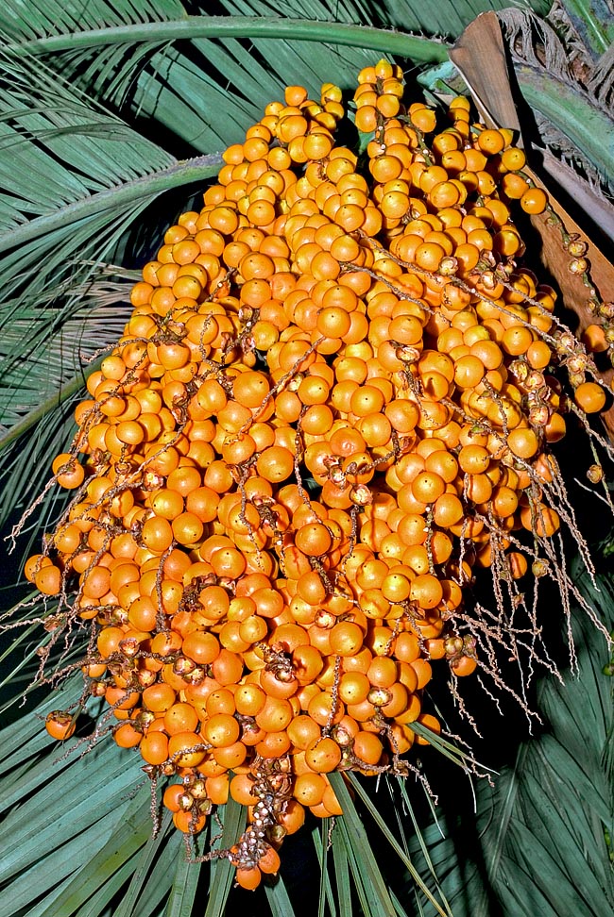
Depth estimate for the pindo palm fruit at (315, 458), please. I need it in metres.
0.836 metres
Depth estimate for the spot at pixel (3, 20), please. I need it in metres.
1.027 metres
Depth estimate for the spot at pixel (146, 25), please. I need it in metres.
1.046 metres
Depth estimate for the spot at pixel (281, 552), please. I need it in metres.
0.837 metres
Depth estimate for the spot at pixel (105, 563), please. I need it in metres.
0.898 metres
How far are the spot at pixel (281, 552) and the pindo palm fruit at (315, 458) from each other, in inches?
2.8 inches
